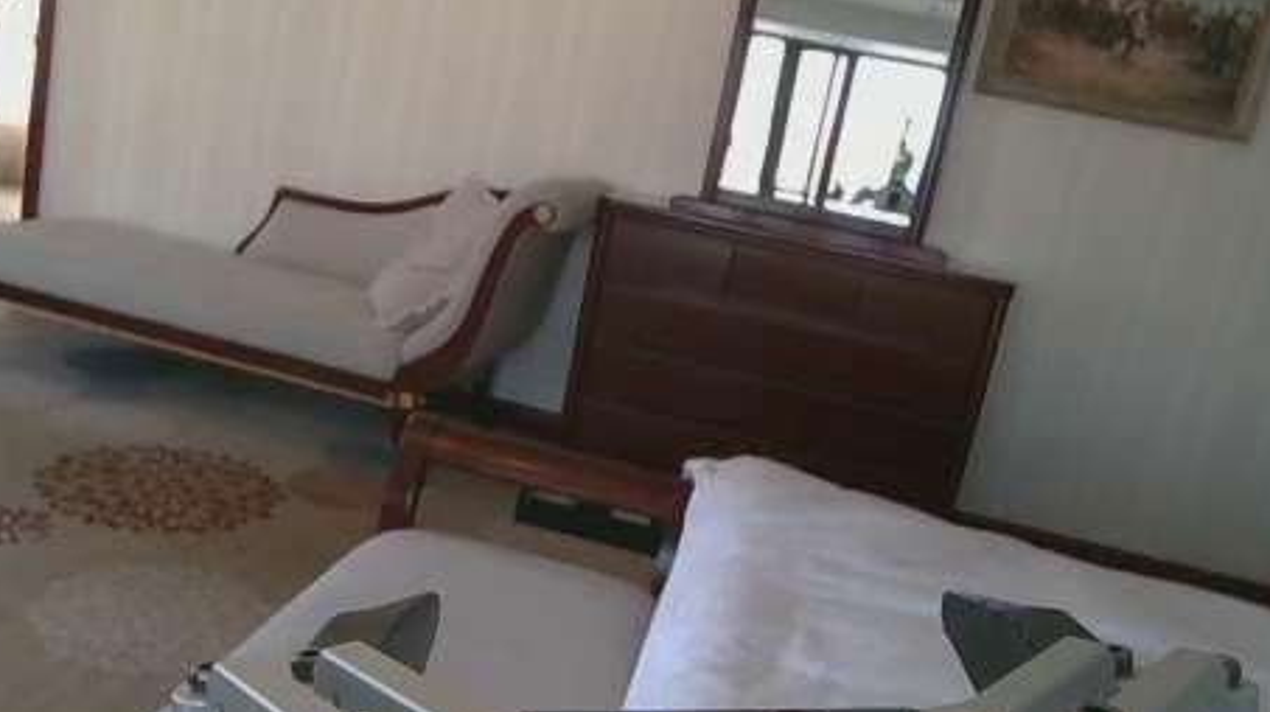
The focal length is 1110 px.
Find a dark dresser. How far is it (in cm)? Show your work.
Pixel: (817, 348)
Opposite edges: (584, 318), (984, 390)
Size in the image = sqrt((984 - 584)^2 + (390 - 318)^2) = 406 px
Real size ≈ 113.4 cm
Distance from the camera = focal length * real size / size in the image = 1110 * 113.4 / 406 = 310.0 cm
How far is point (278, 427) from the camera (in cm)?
327.1
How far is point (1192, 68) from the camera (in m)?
3.236
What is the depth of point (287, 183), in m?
3.786
